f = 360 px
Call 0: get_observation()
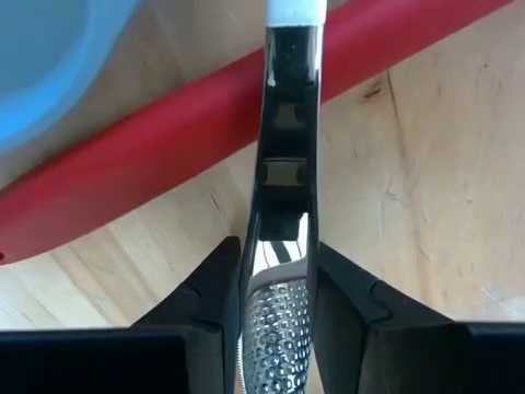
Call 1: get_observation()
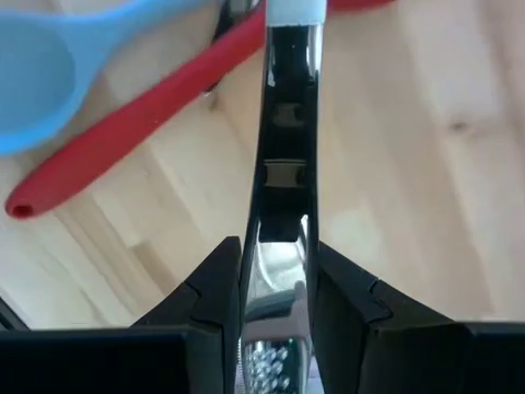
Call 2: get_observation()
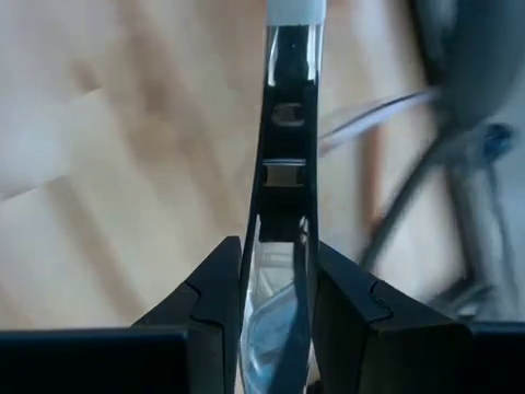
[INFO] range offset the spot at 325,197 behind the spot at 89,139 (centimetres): 8
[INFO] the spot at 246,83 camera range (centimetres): 28
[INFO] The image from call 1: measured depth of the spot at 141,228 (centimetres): 20
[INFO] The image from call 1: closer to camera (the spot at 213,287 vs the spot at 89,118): spot at 213,287
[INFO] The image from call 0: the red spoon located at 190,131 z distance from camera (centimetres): 7
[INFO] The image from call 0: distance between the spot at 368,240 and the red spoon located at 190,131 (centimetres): 6
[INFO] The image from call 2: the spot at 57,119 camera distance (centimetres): 23
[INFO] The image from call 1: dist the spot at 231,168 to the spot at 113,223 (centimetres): 8
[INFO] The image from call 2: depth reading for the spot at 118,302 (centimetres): 27
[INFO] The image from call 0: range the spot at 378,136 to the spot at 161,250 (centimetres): 7
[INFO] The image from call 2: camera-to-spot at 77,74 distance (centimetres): 23
